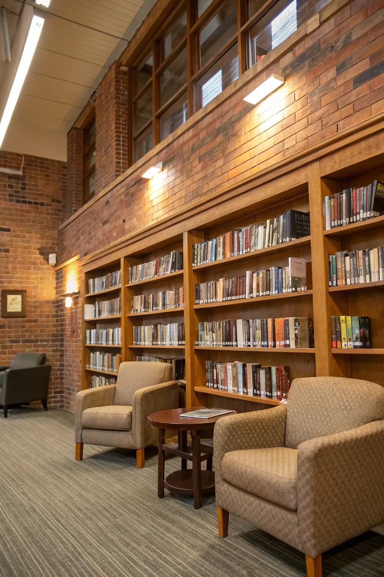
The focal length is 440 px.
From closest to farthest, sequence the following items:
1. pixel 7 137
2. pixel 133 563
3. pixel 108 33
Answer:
pixel 133 563 < pixel 108 33 < pixel 7 137

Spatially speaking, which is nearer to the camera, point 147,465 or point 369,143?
point 369,143

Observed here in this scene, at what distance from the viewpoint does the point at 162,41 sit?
535 centimetres

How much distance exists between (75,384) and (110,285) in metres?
2.16

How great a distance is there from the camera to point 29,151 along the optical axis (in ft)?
25.8

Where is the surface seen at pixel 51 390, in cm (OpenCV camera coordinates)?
(-243, 175, 757)

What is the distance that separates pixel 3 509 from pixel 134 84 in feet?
17.3

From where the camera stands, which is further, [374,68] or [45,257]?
[45,257]

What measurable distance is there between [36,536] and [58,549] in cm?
23

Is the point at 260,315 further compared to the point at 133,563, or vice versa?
the point at 260,315

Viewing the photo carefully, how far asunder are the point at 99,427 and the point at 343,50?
339 centimetres

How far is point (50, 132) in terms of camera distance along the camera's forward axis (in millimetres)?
7672

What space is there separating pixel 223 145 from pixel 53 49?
327cm

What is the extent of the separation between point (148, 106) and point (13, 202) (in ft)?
11.0

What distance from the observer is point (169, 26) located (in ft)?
16.8

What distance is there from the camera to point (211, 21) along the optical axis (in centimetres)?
443

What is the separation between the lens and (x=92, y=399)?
4145 millimetres

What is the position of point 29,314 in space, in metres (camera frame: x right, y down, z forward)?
(-2.84, 0.45, 7.63)

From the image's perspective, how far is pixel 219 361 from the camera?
4.01m

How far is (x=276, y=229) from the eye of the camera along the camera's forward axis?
3.15 metres

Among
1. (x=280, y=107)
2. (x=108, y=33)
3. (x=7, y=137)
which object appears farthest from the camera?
(x=7, y=137)

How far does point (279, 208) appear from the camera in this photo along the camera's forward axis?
341 cm

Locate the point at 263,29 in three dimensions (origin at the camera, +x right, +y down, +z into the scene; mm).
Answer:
(599, -2176, 3688)
